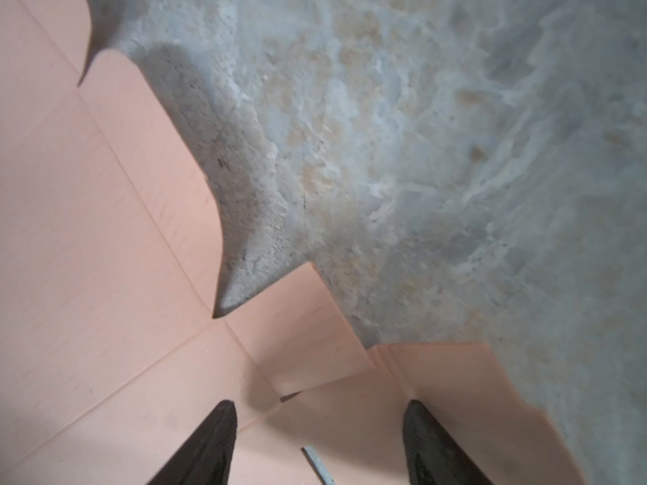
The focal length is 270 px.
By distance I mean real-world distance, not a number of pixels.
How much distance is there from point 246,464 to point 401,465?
60 mm

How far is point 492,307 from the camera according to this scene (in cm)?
9.4

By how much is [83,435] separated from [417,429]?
0.455 feet

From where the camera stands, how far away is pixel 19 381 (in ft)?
0.37

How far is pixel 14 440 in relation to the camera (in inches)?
4.46

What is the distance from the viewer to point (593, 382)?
0.299 feet

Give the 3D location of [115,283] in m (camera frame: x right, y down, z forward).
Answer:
(-0.085, 0.016, 0.108)

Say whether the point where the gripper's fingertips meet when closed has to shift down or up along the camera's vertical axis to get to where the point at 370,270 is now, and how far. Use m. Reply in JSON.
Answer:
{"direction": "up", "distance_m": 0.047}

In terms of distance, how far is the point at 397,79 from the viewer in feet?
0.32

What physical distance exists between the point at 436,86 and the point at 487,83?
0.051 ft

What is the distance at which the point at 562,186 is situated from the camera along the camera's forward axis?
9.2 cm

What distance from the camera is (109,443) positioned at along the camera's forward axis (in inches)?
4.27

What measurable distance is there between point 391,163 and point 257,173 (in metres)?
0.05

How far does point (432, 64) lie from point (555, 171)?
52 mm

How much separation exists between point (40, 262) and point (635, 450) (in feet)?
0.76

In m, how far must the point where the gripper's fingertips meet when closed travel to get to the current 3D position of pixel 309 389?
0.01

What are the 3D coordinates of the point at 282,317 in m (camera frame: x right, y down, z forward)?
(-0.014, 0.024, 0.092)

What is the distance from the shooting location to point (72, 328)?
11.0 cm

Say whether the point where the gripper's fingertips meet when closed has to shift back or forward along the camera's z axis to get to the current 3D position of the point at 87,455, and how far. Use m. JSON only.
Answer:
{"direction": "forward", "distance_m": 0.019}

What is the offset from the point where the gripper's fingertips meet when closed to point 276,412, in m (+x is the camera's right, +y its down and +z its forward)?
(-0.014, 0.005, 0.011)

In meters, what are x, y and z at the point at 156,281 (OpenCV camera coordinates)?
(-0.067, 0.015, 0.106)

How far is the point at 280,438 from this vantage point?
0.10 meters
